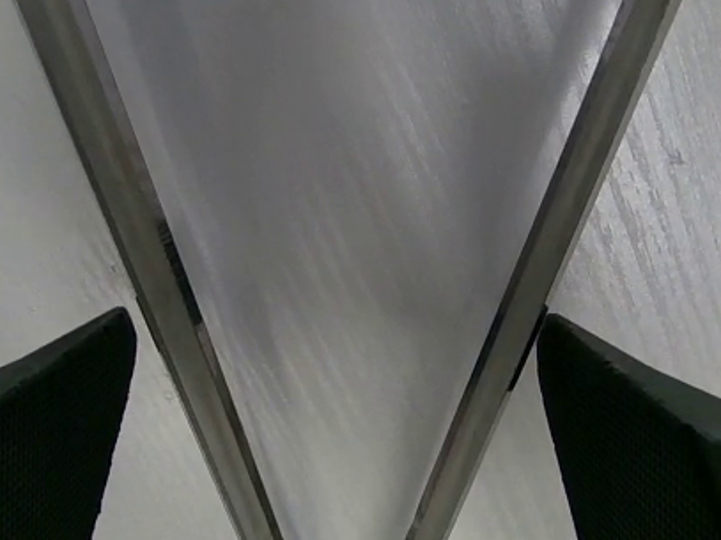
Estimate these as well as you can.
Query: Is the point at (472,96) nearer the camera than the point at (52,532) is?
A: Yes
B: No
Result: B
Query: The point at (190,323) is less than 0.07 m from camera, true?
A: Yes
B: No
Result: B
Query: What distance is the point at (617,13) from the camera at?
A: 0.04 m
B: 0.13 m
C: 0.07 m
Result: B
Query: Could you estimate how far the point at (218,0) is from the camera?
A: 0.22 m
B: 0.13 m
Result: B
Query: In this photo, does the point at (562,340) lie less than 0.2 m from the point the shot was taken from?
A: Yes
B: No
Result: A
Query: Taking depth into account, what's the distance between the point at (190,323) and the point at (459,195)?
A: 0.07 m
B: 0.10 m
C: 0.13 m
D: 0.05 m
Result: A
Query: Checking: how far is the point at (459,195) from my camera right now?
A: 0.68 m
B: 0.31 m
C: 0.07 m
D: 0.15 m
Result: D
